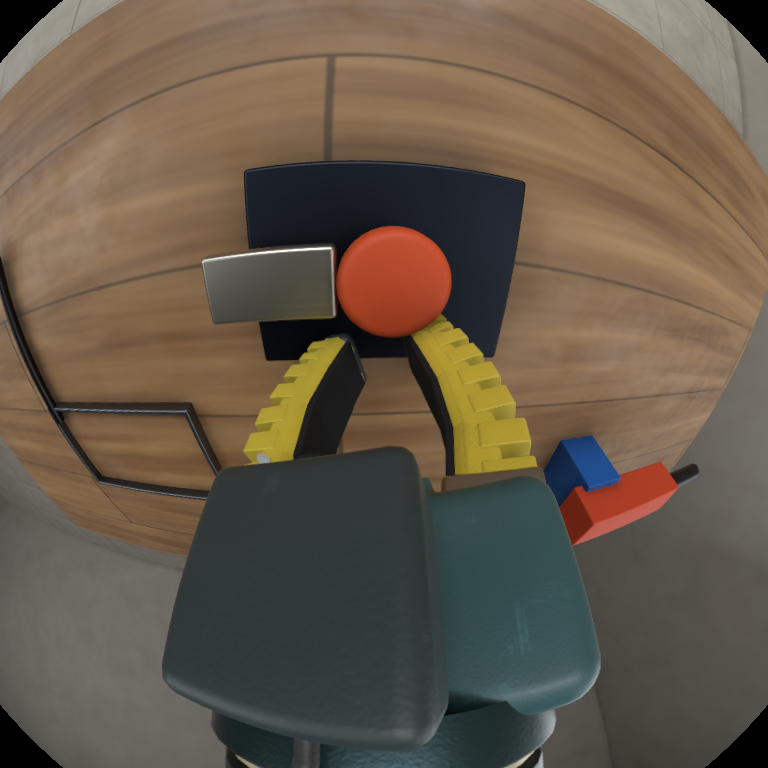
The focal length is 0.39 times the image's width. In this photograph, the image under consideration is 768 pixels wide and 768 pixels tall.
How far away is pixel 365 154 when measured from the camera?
126 mm

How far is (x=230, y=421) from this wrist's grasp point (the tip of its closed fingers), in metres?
0.155

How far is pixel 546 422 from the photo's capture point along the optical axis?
0.258 meters

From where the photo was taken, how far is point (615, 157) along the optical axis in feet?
0.393

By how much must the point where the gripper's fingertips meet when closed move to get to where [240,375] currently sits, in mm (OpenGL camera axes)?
(-101, -7, -57)

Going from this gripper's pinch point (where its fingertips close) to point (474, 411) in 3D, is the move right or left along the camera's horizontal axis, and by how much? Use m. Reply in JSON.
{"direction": "right", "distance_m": 0.026}

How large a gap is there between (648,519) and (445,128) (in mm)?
2706

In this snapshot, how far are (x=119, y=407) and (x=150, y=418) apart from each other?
0.107 ft

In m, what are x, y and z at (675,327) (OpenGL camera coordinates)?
(0.303, 0.059, -0.205)

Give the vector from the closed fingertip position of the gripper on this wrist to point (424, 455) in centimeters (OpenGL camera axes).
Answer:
(3.7, -7.8, -12.3)

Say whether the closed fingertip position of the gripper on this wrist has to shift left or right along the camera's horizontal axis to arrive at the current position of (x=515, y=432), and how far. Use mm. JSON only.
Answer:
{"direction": "right", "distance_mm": 34}

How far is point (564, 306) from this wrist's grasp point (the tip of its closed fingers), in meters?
0.147

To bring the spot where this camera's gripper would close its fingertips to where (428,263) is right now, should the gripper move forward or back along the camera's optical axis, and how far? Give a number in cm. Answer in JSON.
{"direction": "back", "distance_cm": 4.0}

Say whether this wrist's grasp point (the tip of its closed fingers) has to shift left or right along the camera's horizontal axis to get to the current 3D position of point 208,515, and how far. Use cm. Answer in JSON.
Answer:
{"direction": "left", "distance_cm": 2.3}

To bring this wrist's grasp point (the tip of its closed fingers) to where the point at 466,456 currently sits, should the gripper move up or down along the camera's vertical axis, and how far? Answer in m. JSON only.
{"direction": "down", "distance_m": 0.031}

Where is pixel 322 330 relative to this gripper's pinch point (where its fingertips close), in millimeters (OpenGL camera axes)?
(-30, 14, -6)

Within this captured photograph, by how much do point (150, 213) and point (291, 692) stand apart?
0.710 ft

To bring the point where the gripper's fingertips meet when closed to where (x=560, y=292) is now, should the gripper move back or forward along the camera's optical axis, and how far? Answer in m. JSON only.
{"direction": "forward", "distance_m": 0.039}

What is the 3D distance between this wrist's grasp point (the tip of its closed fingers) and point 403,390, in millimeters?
81

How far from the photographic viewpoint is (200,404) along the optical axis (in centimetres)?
21.0
